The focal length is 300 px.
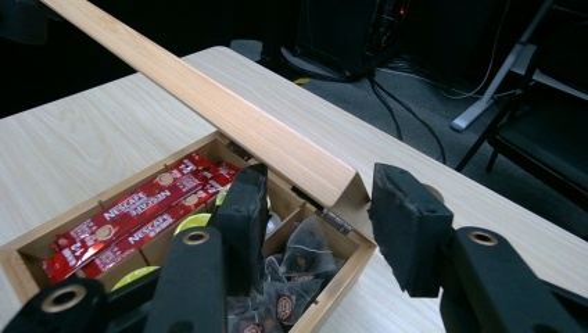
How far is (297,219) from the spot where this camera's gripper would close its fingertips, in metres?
0.19

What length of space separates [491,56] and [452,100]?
0.31m

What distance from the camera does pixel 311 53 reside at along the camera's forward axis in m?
1.88

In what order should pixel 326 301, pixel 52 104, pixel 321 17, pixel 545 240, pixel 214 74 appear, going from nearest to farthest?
pixel 326 301 < pixel 545 240 < pixel 52 104 < pixel 214 74 < pixel 321 17

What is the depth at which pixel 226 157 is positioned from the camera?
1.199 ft

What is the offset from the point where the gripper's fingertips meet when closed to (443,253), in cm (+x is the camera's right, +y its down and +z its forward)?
(2.4, 1.3, -4.6)

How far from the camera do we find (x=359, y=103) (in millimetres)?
1735

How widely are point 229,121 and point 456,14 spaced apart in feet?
6.17

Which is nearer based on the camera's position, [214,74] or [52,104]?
[52,104]

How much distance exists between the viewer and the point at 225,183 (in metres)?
0.32

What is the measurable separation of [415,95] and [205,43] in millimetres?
1257

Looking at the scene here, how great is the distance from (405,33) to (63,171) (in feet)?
7.04

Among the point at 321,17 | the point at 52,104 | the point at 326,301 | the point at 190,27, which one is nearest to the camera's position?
the point at 326,301

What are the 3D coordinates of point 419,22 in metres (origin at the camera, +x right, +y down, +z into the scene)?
(0.782, -0.890, 1.860)

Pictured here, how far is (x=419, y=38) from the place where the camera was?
6.213 ft

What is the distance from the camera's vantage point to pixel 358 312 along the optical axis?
308mm

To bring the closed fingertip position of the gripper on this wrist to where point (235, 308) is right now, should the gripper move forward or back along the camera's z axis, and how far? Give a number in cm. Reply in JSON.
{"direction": "forward", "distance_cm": 12.8}

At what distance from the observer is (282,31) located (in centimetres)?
163.1

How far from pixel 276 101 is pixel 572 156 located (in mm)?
897

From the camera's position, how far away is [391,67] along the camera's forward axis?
2.07m

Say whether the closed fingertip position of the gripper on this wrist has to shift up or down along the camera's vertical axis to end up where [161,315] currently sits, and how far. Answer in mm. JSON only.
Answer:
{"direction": "down", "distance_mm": 16}

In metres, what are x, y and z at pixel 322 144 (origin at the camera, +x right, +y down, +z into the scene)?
(0.046, -0.034, 0.485)

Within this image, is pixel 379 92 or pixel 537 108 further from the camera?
pixel 379 92

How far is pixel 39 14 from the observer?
158 mm

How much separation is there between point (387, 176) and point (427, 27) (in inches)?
81.16

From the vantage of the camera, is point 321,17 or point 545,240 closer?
point 545,240

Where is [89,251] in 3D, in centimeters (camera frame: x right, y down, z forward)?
(-17.1, 7.2, 25.1)
